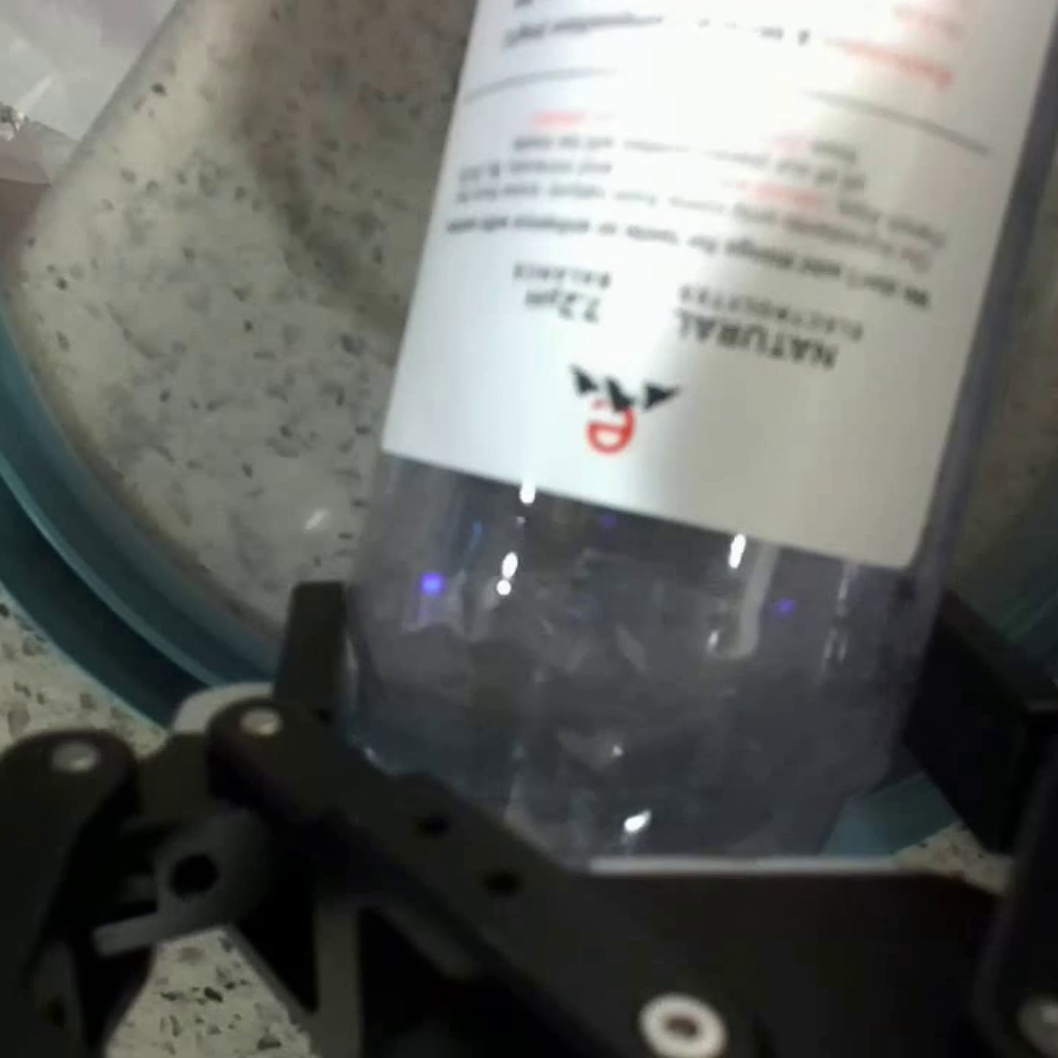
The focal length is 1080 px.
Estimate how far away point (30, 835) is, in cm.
9.7
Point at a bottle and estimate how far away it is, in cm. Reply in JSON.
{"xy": [697, 294], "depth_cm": 12.0}
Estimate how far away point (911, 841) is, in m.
0.194
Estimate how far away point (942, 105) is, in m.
0.119
